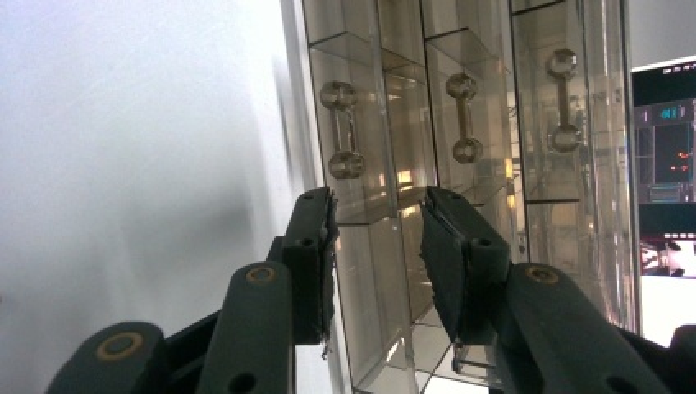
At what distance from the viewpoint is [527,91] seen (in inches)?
5.22

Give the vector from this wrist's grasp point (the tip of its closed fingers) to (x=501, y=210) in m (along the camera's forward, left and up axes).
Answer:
(0.023, -0.050, 0.001)

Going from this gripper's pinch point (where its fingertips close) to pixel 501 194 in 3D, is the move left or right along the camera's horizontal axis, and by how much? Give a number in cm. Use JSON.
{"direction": "right", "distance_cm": 5.0}

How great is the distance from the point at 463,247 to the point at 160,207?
0.248 ft

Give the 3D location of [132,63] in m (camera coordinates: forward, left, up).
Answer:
(0.089, 0.054, 0.033)

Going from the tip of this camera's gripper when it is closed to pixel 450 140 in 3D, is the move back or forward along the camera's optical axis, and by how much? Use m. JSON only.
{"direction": "forward", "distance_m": 0.036}

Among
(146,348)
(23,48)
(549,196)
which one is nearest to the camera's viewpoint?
(146,348)

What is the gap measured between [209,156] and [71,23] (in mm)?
43

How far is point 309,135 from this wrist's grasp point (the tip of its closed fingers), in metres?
0.047

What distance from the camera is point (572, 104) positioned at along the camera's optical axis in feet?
0.413

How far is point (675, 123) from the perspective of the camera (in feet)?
4.168

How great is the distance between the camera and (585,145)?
0.126 meters

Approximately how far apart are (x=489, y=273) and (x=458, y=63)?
0.102m

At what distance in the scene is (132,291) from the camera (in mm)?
86

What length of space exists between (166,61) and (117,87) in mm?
16

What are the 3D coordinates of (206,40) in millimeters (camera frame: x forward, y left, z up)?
(107, 43, 47)

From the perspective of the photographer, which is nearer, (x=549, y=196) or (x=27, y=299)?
(x=27, y=299)

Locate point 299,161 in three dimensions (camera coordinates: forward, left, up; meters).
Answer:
(0.139, 0.019, 0.014)

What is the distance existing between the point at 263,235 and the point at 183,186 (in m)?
0.033

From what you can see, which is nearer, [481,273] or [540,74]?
[481,273]

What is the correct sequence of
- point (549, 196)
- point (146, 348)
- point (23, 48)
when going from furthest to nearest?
1. point (549, 196)
2. point (23, 48)
3. point (146, 348)

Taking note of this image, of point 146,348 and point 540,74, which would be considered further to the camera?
point 540,74

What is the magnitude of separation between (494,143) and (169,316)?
127 millimetres

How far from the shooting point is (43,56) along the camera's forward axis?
0.074m

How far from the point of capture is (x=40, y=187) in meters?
0.072

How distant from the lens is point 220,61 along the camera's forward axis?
11.1cm

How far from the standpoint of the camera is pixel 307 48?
5.59 inches
